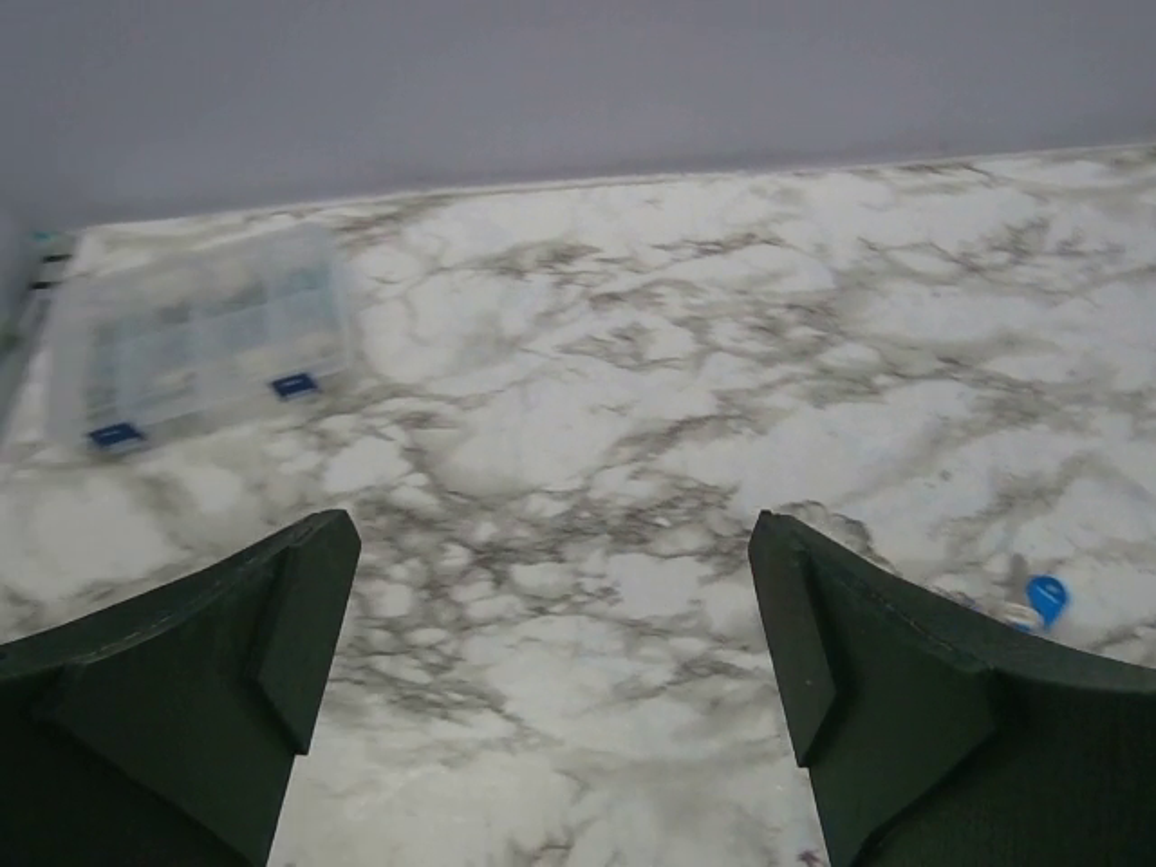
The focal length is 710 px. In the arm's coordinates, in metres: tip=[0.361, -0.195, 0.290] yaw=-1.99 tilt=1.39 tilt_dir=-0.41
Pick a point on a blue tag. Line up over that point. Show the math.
Blue tag: at (1044, 591)
Where the gripper would land: (585, 726)
Error right in the image ~ 0.272 m
Error up in the image ~ 0.071 m
Image right, in the arm's axes = (cos(yaw), sin(yaw)) = (cos(-1.99), sin(-1.99)) = (-0.407, -0.913)
Image up, in the arm's axes = (-sin(yaw), cos(yaw)) = (0.913, -0.407)
Move = error right * image right + error up * image up = 0.272 * (-0.407, -0.913) + 0.071 * (0.913, -0.407) = (-0.046, -0.277) m
Target = tip + move = (0.361, -0.195) + (-0.046, -0.277) = (0.315, -0.472) m
Distance to move = sqrt((-0.046)**2 + (-0.277)**2) = 0.281 m
Lined up before the move (within 0.02 m)? 0.281 >= 0.02, so no
